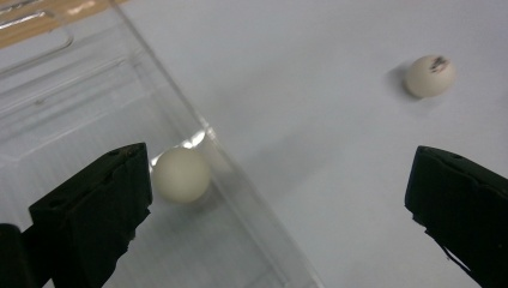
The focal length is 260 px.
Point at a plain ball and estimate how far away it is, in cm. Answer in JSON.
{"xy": [181, 174], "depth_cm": 16.7}
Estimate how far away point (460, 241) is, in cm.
7.1
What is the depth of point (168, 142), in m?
0.21
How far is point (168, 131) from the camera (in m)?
0.22
